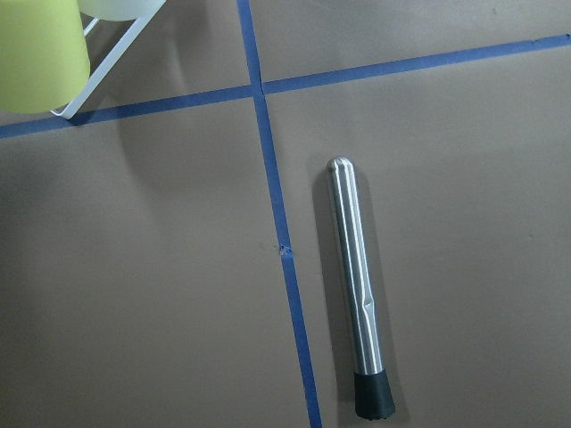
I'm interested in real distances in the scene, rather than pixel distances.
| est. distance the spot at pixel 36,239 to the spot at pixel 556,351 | 44.7 cm |
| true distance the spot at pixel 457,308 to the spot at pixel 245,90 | 25.4 cm |
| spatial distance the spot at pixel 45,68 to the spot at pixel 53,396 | 26.3 cm |
